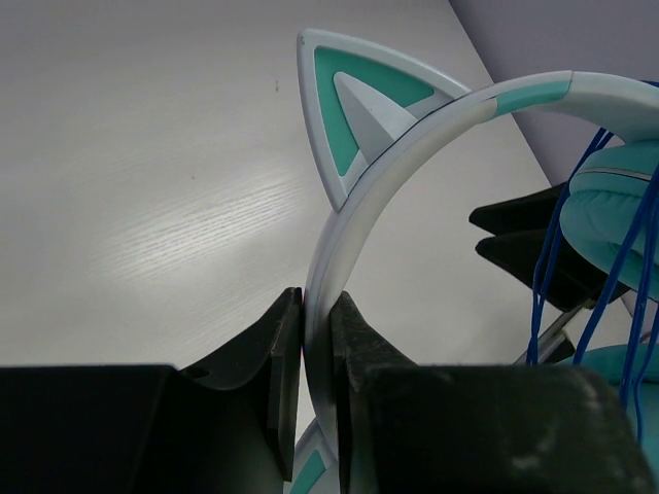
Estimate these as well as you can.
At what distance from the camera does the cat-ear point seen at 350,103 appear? 0.119m
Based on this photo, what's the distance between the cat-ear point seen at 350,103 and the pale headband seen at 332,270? 0.050m
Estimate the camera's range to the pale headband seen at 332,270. 0.123m
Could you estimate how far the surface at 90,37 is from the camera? 0.444m
